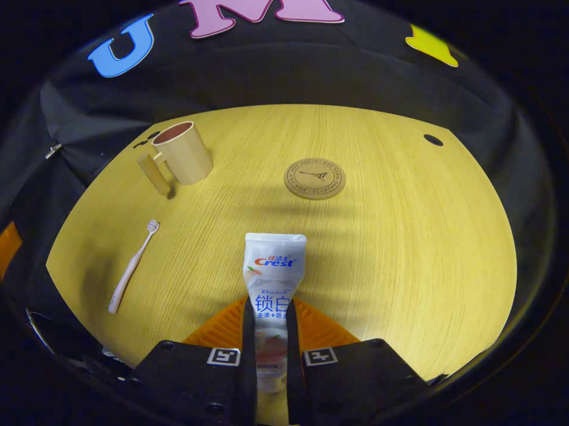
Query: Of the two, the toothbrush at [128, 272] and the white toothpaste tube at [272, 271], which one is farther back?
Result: The toothbrush
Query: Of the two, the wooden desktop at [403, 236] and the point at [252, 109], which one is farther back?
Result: The point at [252, 109]
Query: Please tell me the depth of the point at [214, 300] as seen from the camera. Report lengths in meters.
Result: Approx. 0.169 m
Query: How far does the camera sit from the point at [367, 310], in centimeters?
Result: Approx. 15.1 cm
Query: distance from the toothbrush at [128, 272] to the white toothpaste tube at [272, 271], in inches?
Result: Approx. 8.5 in
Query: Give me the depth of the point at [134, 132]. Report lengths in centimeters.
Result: Approx. 56.8 cm
